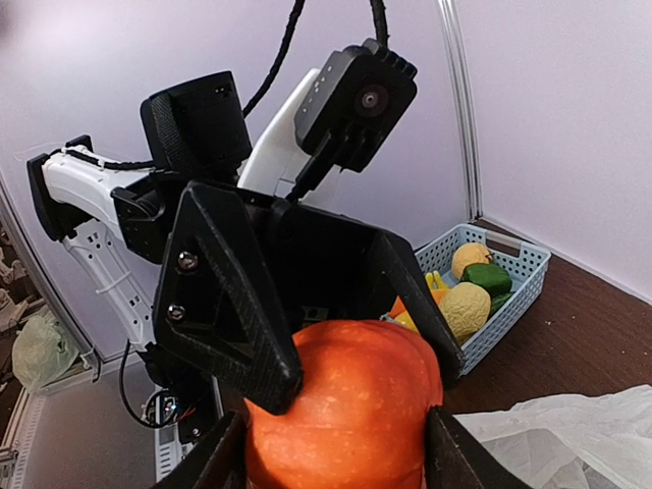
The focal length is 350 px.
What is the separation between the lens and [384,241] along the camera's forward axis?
0.16 meters

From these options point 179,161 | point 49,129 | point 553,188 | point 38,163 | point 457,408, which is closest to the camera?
point 179,161

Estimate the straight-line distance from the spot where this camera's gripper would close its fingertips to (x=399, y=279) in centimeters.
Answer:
7.2

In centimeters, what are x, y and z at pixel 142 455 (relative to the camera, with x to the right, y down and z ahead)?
(-30.1, 34.0, 42.0)

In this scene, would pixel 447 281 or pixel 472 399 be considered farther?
pixel 447 281

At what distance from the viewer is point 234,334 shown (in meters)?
0.13

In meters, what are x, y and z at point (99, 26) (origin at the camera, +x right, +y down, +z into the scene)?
(-0.405, -0.376, 0.426)

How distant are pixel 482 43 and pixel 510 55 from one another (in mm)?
84

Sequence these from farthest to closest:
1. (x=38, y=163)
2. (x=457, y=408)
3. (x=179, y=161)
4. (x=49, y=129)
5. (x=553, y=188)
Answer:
1. (x=553, y=188)
2. (x=49, y=129)
3. (x=457, y=408)
4. (x=38, y=163)
5. (x=179, y=161)

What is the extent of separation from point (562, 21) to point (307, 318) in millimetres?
645

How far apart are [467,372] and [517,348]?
9.4 cm

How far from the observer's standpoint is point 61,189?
1.001ft

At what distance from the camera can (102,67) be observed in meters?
0.46

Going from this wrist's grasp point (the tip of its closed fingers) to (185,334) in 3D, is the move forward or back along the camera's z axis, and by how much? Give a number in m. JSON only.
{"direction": "forward", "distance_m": 0.024}

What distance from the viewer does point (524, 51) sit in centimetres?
53.4

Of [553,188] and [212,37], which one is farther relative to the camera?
[553,188]

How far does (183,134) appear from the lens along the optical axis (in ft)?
0.60

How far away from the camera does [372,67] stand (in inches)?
4.79

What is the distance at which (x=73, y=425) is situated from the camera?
1.591ft

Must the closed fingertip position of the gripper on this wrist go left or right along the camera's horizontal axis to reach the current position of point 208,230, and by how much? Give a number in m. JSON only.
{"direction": "left", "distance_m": 0.041}

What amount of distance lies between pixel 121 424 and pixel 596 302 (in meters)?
0.87

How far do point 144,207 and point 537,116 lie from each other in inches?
27.19

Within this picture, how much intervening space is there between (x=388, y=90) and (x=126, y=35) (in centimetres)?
58.2

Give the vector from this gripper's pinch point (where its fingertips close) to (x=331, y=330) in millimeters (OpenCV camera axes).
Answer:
(-1, -29, 5)

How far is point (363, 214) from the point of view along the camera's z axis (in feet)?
2.52

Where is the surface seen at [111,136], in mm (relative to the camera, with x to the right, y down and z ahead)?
(-392, -190, 512)

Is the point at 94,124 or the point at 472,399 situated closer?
the point at 472,399
